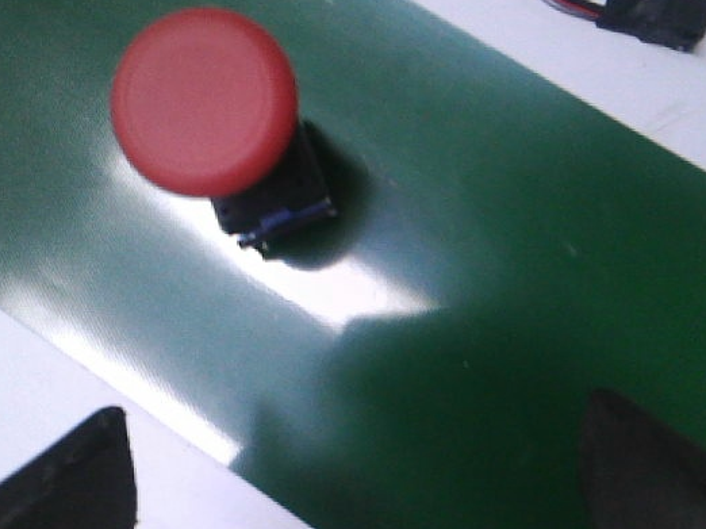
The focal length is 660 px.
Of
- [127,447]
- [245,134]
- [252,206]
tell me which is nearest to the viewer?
[127,447]

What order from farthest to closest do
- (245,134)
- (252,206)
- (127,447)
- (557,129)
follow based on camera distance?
(557,129), (252,206), (245,134), (127,447)

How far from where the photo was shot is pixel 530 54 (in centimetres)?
27.2

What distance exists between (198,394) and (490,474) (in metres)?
0.088

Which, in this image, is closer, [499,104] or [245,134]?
[245,134]

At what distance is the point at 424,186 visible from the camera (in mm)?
200

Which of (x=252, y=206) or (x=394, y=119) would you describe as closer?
(x=252, y=206)

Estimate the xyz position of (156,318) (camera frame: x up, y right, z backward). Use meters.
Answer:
(-0.016, -0.060, -0.202)

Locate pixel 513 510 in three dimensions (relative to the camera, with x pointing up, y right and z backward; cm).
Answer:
(-6.9, 4.5, -18.8)

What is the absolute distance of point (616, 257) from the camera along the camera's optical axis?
19.3 cm

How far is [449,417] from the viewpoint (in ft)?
0.631

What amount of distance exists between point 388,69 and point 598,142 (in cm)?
6.6

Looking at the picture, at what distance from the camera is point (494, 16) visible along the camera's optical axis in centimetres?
27.5

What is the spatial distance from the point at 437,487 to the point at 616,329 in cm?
6.8

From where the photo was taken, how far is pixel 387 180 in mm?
201

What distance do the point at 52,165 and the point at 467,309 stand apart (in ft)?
0.446

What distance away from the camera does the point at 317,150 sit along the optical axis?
20.3 centimetres

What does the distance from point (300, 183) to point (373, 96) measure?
4.5 centimetres

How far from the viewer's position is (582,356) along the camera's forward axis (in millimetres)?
191

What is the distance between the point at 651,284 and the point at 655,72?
0.387ft

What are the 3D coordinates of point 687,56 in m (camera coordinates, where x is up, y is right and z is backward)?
(0.083, 0.133, -0.268)

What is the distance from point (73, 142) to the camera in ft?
0.690

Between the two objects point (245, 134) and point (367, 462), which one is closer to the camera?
point (245, 134)
